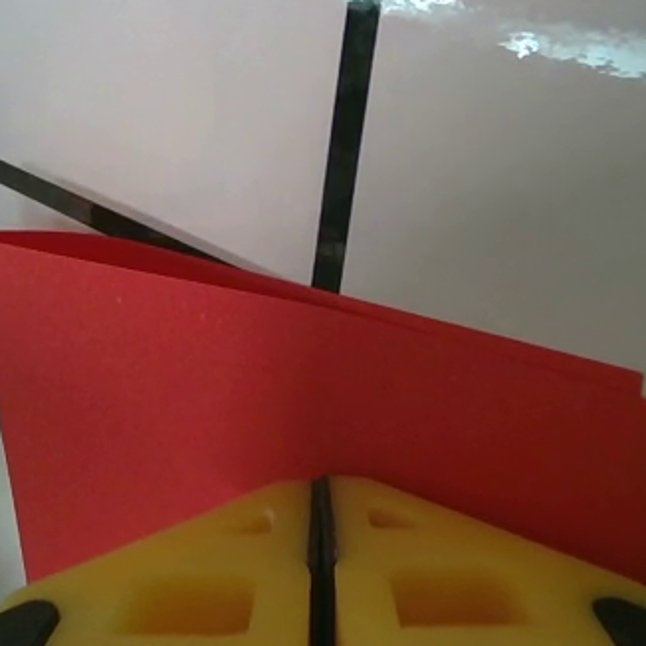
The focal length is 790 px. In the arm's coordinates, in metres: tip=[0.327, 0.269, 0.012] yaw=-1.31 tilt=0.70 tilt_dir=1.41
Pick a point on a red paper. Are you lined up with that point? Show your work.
Red paper: pixel (159, 393)
Spot straight below the gripper: (334, 513)
Offset right in the picture ~ -0.024 m
Offset up in the picture ~ 0.012 m
Picture right, in the arm's axes = (cos(yaw), sin(yaw)) = (cos(-1.31), sin(-1.31)) = (0.258, -0.966)
Picture up, in the arm's axes = (-sin(yaw), cos(yaw)) = (0.966, 0.258)
Move = offset right * picture right + offset up * picture up = -0.024 * (0.258, -0.966) + 0.012 * (0.966, 0.258) = (0.005, 0.026) m
Goal = tip + move = (0.327, 0.269) + (0.005, 0.026) = (0.332, 0.295) m
Length of the move = sqrt(0.005**2 + 0.026**2) = 0.026 m
Lined up (within 0.02 m)? 0.026 >= 0.02, so no
